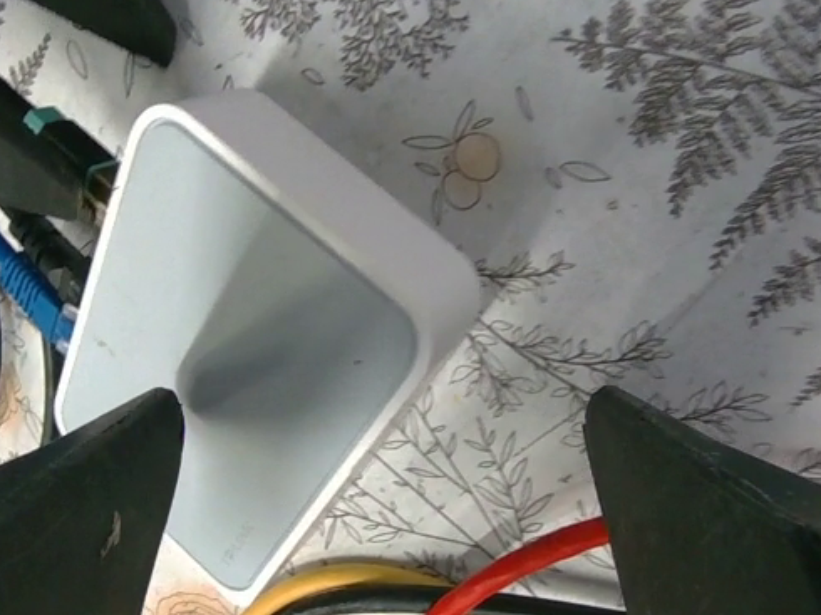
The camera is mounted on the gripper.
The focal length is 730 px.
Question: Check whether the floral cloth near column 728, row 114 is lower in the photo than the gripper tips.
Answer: No.

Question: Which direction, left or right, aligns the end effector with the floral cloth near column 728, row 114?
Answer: The floral cloth lies to the gripper's right.

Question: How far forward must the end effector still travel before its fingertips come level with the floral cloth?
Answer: Counting only the direction the gripper points, the floral cloth is ahead of the jaw tips by 3.0 cm.

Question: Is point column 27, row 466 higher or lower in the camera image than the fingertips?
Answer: In the camera image, point column 27, row 466 appears lower than the fingertips.

